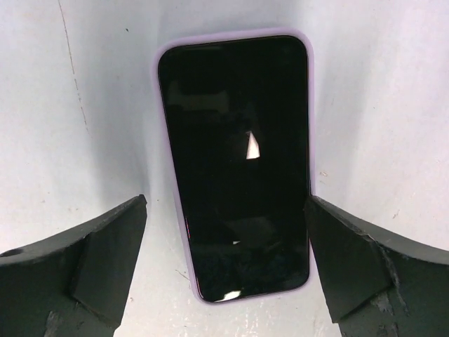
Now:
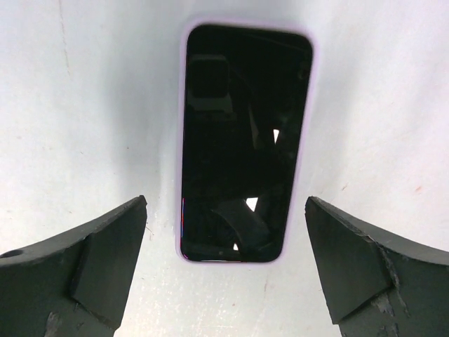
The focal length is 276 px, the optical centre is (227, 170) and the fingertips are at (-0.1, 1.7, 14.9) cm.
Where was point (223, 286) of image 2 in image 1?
[269, 326]
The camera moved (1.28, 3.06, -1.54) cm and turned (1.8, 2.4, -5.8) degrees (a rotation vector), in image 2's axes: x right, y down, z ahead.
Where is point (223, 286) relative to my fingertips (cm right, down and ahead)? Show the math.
In image 1: (269, 326)
Lens distortion: small
Corrected for the turn = (269, 326) rotated by (-1.8, -2.4, 5.8) degrees = (241, 340)
Shift in y = 340 - 286 = 54 px
Pixels from centre = 340 - 170 = 170 px
Depth = (focal length × move down - pixels from centre × move ahead) / shift = (276 × 3.06 - 170 × (-1.54)) / 54 = (844.56 - (-261.8)) / 54 = 1106.36 / 54 = 20.5 cm
Right of the camera = (x - centre x) × depth / focal length = (223 - 227) × 20.5 / 276 = -0.3 cm
Down from the camera = (y - centre y) × depth / focal length = (286 - 170) × 20.5 / 276 = 8.6 cm
Offset = (right, down, depth) - fingertips = (-0.3, 8.6, 20.5) - (-0.1, 1.7, 14.9) = (-0.2, 6.9, 5.6) cm
Between the fingers? no
